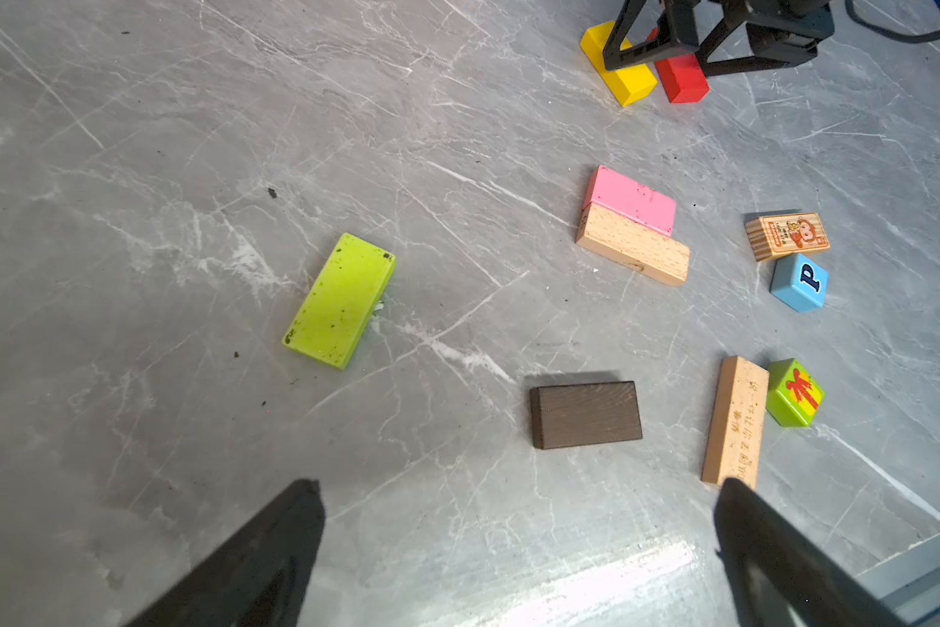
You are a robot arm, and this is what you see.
The small picture block @ [788, 235] lies roughly 302 millimetres from the fingertips.
From the hand's current position, the green cube @ [793, 392] is to the right.
The axial distance from the jaws to the green cube @ [793, 392] is 134 millimetres.
Measured sideways from the fingers, the position of the dark brown block @ [584, 415] is 37 millimetres to the right.
To bring the tool in line with the pink block @ [631, 202], nudge it right.
The forward distance from the fingertips along the gripper's axis to the dark brown block @ [584, 415] is 104 millimetres.
The approach-axis offset between the TCP and the pink block @ [631, 202] is 204 millimetres.
